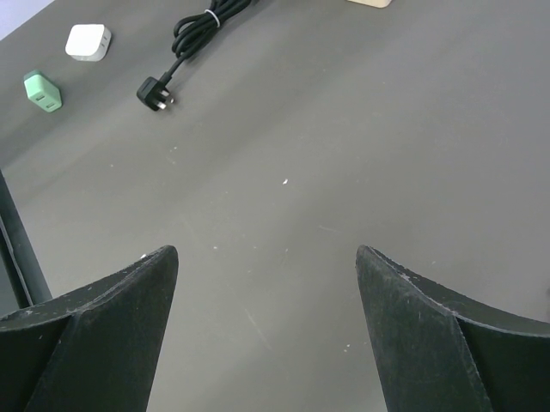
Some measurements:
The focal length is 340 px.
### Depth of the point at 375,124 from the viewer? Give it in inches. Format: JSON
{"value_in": 15.0}

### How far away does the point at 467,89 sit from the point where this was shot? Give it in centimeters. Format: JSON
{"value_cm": 37.2}

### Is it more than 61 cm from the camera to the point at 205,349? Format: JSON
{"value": false}

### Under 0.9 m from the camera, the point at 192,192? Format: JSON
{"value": true}

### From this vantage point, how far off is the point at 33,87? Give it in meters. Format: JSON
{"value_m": 0.476}

